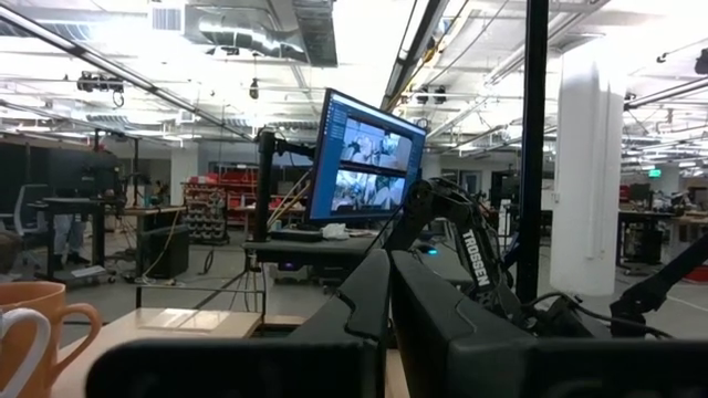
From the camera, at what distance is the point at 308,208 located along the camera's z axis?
1.102 m

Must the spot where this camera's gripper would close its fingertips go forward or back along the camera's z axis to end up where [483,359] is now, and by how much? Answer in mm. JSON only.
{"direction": "back", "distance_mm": 64}

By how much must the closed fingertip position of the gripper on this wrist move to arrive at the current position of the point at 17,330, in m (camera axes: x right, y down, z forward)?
(-0.254, 0.073, 0.145)

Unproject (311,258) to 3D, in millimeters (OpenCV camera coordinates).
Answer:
(-149, 182, 1167)

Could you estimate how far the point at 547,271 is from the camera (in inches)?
157.89

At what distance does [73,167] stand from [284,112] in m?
2.436

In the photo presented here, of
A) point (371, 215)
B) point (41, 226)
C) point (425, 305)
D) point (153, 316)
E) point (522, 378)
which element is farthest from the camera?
point (41, 226)

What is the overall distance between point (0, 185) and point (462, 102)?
503.9 centimetres

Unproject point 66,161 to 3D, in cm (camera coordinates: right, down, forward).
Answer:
(-271.2, -37.7, 331.0)

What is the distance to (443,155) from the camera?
16.224 ft

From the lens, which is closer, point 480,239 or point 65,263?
point 480,239

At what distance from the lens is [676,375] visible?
3.6cm

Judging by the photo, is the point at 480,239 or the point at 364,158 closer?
the point at 480,239

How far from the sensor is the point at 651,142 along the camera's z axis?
15.623 ft

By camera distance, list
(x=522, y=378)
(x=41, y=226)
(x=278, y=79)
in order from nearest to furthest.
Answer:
(x=522, y=378) < (x=41, y=226) < (x=278, y=79)

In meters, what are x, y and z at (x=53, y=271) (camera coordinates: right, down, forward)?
(-2.877, 0.656, 3.358)

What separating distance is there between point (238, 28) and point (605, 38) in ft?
11.488

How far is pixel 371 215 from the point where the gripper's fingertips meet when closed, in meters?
1.264

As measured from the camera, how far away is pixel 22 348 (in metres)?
0.261

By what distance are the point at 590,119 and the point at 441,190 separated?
367.8 cm

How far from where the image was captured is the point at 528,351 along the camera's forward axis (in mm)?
36

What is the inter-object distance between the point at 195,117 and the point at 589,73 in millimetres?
4645

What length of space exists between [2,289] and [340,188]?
924 millimetres

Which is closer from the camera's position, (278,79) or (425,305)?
(425,305)

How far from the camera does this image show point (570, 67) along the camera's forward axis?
11.689 ft

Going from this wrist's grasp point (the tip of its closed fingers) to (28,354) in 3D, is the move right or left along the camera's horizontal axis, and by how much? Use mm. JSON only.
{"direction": "left", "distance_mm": 255}

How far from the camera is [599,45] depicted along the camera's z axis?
11.233 feet
